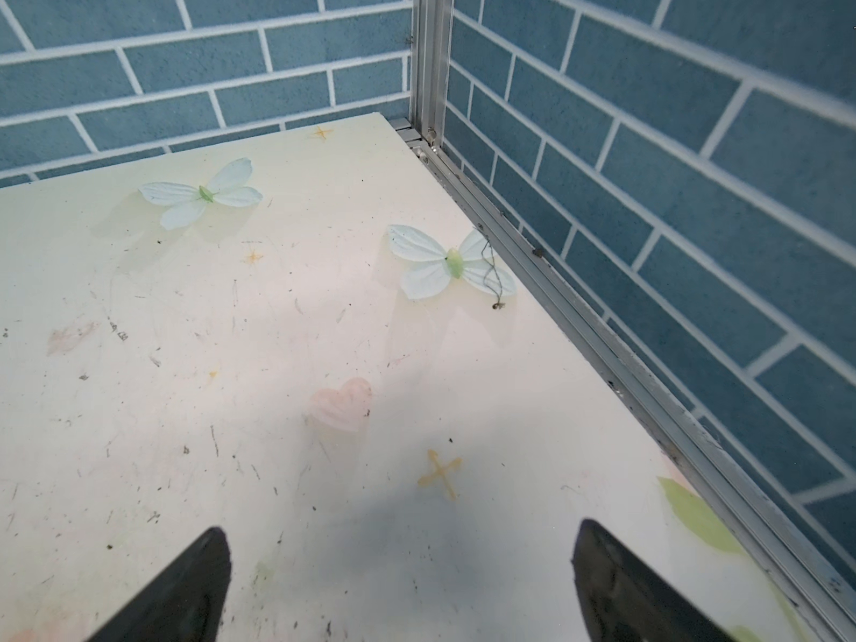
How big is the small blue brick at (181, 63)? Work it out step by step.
Physical size ≈ 11.9 cm
Opposite edges: (133, 71), (261, 51)
Size in pixels = √((261 - 133)² + (71 - 51)²) = 130 px
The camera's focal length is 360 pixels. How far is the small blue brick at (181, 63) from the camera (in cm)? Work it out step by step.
Distance = focal length × physical size / size in pixels = 360 × 11.9 / 130 = 33.0 cm
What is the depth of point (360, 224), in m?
0.318
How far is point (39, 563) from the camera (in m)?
0.171
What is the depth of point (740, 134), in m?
0.189
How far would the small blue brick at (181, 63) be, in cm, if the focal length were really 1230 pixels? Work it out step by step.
Distance = focal length × physical size / size in pixels = 1230 × 11.9 / 130 = 112.6 cm
